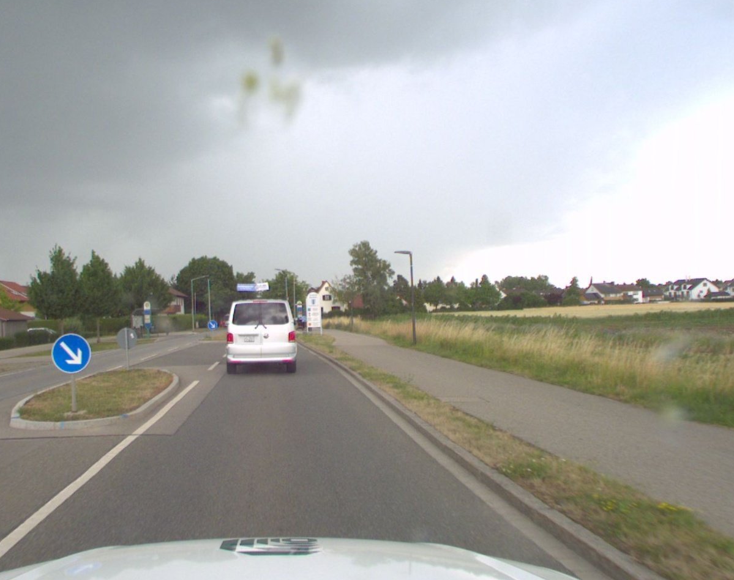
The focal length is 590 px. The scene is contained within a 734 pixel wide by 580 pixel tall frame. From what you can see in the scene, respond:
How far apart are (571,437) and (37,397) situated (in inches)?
368

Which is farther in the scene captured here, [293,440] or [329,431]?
[329,431]

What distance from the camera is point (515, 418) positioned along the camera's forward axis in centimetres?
856

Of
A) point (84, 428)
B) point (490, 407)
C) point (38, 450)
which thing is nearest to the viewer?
point (38, 450)

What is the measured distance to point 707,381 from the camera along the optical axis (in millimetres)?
10006

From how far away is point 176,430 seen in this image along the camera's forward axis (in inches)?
301

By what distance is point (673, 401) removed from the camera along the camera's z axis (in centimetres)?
990

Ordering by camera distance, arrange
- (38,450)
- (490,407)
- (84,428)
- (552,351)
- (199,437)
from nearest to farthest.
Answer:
(38,450), (199,437), (84,428), (490,407), (552,351)

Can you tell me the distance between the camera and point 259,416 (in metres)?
8.79

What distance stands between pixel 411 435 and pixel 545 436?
4.98 ft

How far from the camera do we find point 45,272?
34447 millimetres

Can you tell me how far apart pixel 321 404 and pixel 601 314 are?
66.1 m

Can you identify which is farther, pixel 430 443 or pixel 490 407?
pixel 490 407

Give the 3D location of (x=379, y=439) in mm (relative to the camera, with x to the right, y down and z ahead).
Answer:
(107, 1791, 7260)

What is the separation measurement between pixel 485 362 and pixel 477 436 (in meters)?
10.6

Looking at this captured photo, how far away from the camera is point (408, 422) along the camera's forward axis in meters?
8.55

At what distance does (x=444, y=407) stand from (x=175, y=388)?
5.69 metres

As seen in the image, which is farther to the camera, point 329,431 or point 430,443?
point 329,431

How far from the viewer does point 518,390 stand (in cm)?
1170

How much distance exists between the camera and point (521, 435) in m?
7.27

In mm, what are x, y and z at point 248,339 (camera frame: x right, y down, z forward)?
(-3056, 1244, 14694)

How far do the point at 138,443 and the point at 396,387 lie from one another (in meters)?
5.72

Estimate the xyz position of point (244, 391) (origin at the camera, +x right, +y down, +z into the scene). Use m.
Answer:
(-2.50, 2.03, 11.61)
